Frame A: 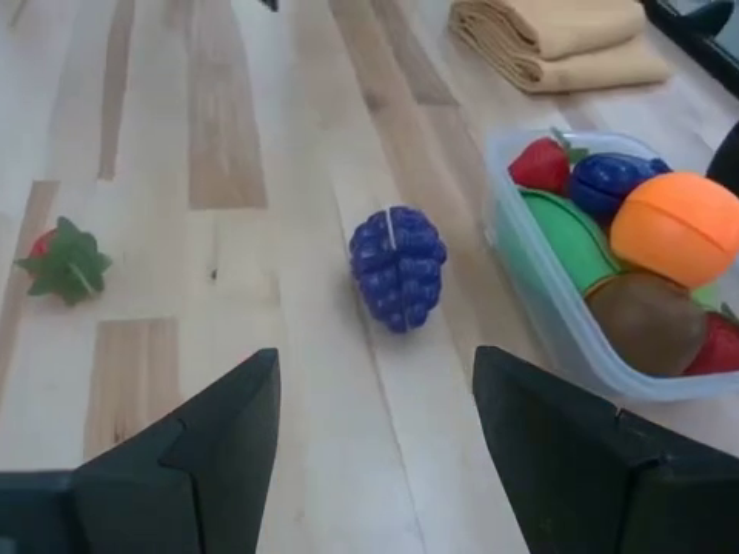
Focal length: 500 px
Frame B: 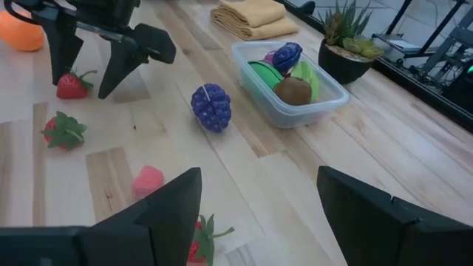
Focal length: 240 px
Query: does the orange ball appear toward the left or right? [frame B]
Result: left
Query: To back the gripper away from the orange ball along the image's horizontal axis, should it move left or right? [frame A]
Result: left
